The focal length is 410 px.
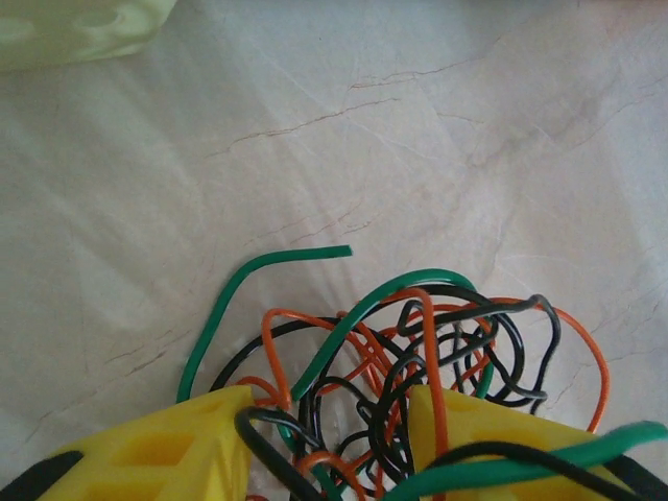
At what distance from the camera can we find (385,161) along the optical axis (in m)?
0.140

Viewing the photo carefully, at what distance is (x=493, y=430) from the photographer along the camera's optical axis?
0.229 feet

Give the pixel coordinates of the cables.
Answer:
[418, 346]

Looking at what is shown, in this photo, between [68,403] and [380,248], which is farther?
[380,248]

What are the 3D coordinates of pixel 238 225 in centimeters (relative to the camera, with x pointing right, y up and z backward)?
(-2.4, 0.7, -11.2)

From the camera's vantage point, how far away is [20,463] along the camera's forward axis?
0.282 feet

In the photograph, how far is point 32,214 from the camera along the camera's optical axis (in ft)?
0.287

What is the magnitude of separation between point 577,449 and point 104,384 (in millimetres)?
95

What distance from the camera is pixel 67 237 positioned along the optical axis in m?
0.091

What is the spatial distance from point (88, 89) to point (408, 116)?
100 millimetres

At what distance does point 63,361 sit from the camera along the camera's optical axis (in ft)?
0.296

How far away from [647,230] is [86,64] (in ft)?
0.993

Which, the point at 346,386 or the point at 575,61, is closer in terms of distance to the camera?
the point at 346,386

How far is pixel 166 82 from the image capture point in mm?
102

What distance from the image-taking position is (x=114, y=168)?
0.315 feet

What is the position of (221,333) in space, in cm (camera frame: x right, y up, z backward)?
(-2.8, -2.2, -10.9)

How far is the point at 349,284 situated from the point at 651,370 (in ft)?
0.786

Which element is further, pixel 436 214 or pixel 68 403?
pixel 436 214
